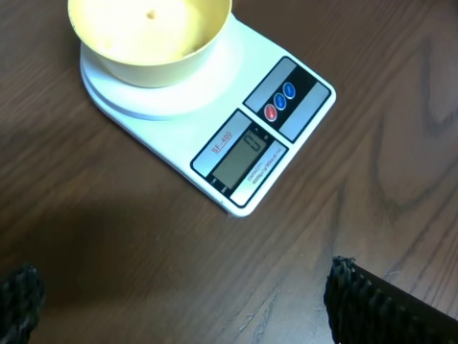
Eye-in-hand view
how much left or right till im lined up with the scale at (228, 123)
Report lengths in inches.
Probably 1.4 in to the right.
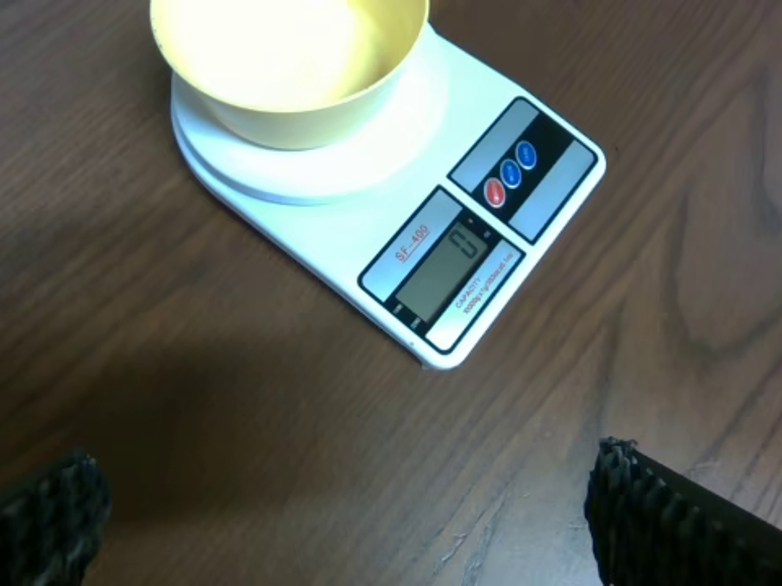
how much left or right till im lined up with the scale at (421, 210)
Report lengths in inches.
Probably 1.4 in to the right.
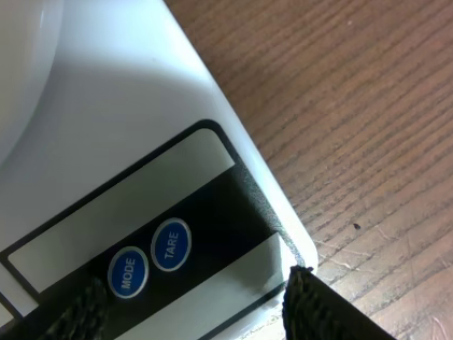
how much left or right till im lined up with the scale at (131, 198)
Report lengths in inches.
Probably 0.6 in to the left.
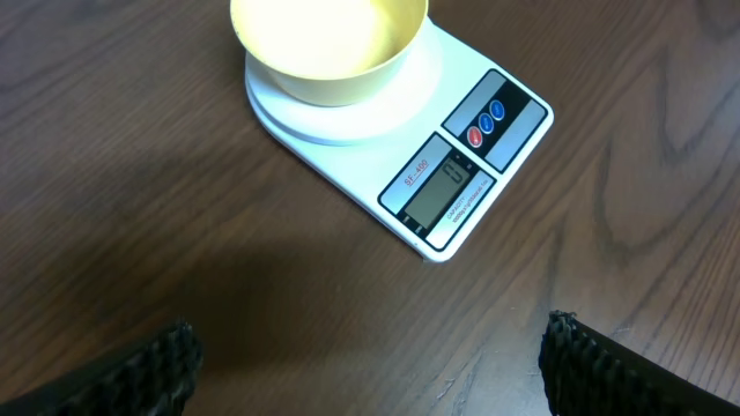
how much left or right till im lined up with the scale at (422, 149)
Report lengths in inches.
Probably 1.4 in to the right.
